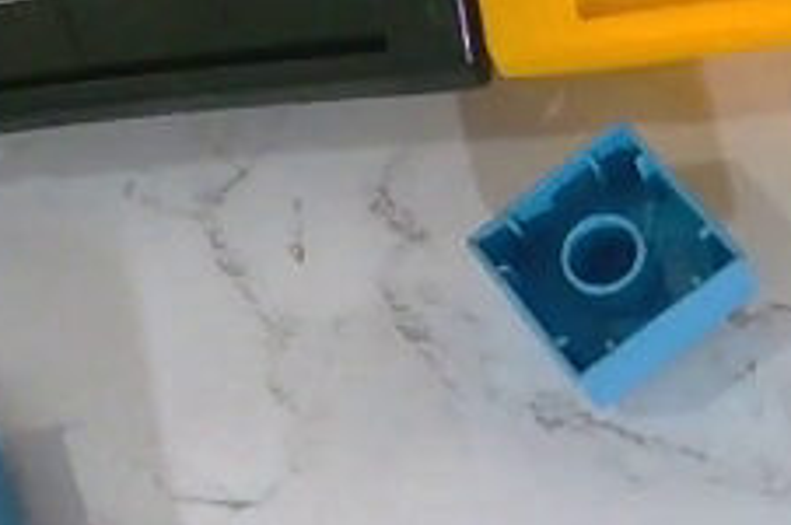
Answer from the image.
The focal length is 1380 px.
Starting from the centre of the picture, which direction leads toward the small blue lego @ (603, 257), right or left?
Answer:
Right
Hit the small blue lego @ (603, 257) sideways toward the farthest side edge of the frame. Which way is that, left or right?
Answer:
Left
